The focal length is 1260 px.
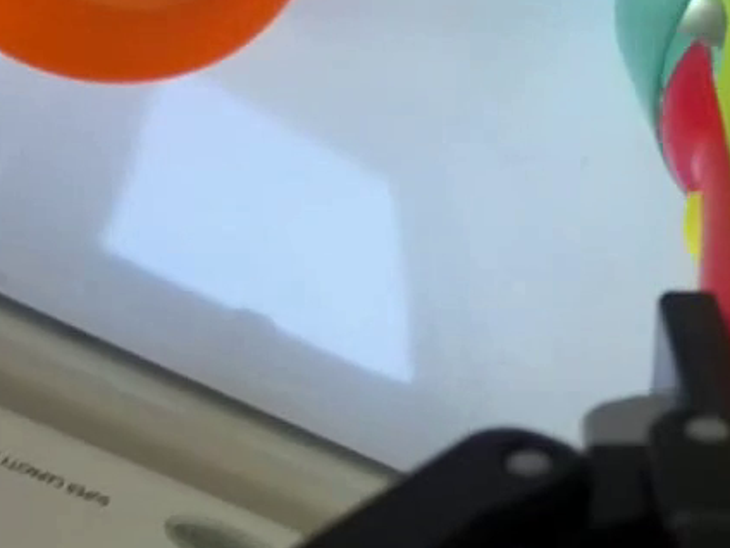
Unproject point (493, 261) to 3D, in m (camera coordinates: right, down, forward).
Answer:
(0.048, -0.005, 0.463)

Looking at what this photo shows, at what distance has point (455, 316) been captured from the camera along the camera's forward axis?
47.5 cm

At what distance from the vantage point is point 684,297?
162 millimetres

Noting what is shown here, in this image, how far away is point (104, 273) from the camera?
1.521ft

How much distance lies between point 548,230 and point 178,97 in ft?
0.45

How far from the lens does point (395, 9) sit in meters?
0.41

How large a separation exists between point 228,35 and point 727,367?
0.842 feet

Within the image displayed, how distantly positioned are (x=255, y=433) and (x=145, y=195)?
0.11 m

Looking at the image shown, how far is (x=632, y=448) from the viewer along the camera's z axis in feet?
0.43

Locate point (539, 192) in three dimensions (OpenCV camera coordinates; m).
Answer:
(0.063, -0.029, 0.449)

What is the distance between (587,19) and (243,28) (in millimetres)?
120

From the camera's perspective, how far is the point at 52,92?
429 mm

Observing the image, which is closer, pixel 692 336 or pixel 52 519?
pixel 692 336

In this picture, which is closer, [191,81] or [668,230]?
[191,81]

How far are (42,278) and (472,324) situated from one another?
0.511 feet

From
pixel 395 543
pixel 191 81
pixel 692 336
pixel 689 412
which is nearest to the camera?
pixel 395 543

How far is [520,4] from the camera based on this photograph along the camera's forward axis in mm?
414

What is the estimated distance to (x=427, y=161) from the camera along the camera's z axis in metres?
0.44

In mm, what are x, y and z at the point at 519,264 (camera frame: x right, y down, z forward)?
(57, -4, 464)

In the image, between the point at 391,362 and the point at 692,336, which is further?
the point at 391,362

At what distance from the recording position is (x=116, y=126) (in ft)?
1.43

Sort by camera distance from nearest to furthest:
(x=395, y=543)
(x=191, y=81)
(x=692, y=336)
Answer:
(x=395, y=543) → (x=692, y=336) → (x=191, y=81)
